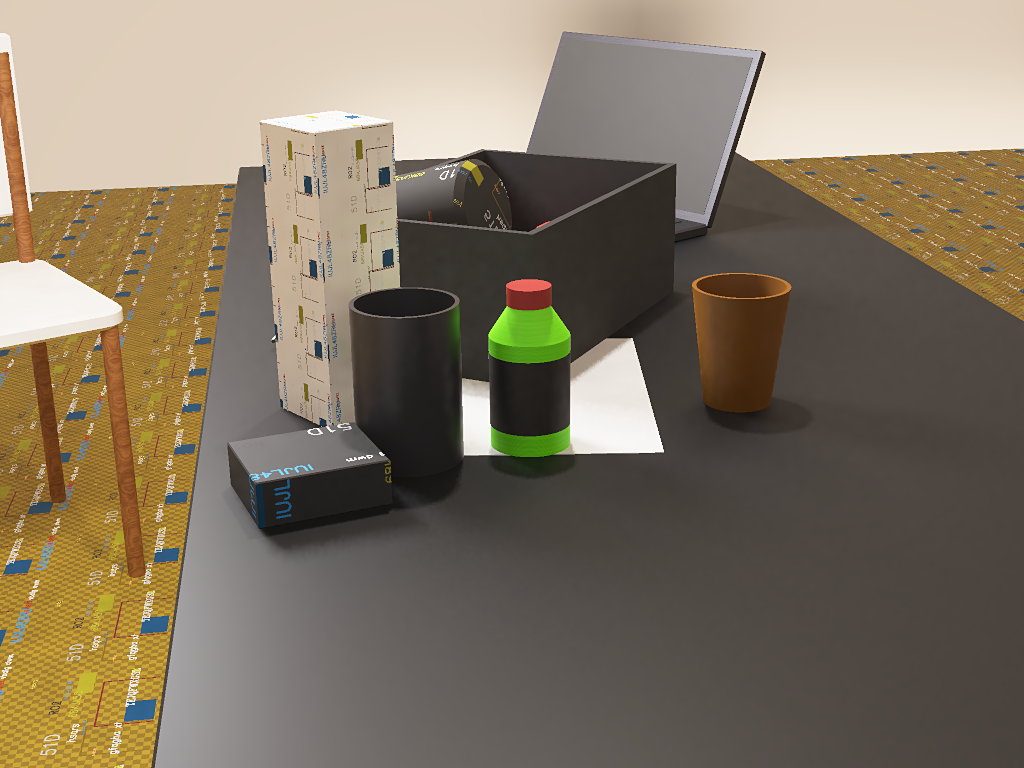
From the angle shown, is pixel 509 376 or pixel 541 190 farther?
pixel 541 190

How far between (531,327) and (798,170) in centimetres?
481.0

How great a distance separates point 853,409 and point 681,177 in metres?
0.600

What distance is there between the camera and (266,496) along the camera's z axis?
85.1cm

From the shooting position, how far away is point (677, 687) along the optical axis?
0.682 m

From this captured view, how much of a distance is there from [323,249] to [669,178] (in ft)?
1.414

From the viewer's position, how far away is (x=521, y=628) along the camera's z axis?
0.738 metres

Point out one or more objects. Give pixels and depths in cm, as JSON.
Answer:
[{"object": "mug", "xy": [409, 377], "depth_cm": 90.4}, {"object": "cup", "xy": [739, 338], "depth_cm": 100.5}]

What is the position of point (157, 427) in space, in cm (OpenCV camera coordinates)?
(-75.0, 9.2, 301.6)

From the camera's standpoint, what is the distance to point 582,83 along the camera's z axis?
1.715 metres

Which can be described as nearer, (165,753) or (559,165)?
(165,753)

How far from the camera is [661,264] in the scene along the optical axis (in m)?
1.296

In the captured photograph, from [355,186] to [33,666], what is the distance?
1392 mm

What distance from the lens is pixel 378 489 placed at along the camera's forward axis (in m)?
0.880

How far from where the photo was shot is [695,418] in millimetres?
1021

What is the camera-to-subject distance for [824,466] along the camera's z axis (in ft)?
3.065

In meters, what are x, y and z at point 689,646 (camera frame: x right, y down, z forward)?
(0.089, 0.132, 0.718)
